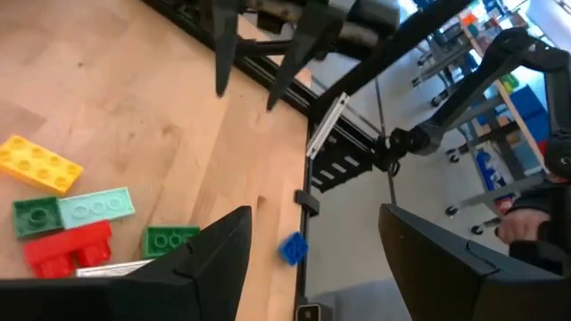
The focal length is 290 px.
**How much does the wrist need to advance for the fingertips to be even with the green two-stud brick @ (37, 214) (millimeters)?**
The green two-stud brick @ (37, 214): 132 mm.

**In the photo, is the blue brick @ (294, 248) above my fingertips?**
No.

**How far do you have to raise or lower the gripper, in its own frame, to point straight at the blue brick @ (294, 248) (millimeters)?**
You'd move 214 mm down.

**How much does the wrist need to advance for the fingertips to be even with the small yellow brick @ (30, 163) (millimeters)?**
The small yellow brick @ (30, 163): 158 mm.

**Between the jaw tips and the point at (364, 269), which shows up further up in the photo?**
The jaw tips are further up in the photo.

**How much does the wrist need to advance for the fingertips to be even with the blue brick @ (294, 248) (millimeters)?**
The blue brick @ (294, 248): 271 mm.

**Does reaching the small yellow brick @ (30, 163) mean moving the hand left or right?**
I'd say left.

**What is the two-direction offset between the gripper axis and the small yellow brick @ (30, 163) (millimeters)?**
Move 255 mm left and 38 mm down.

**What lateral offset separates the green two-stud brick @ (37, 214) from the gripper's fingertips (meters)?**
Should be 0.239 m left.

